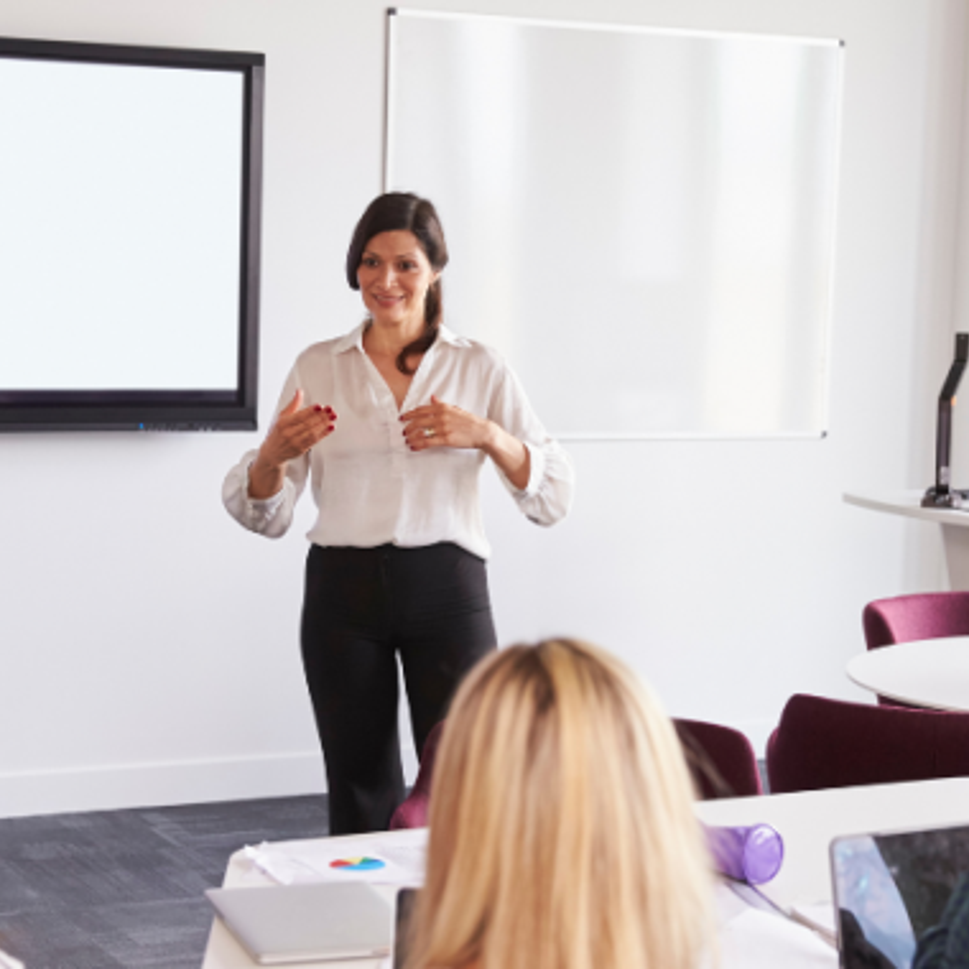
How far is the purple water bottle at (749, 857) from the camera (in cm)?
200.0
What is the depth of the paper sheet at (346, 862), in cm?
204.1
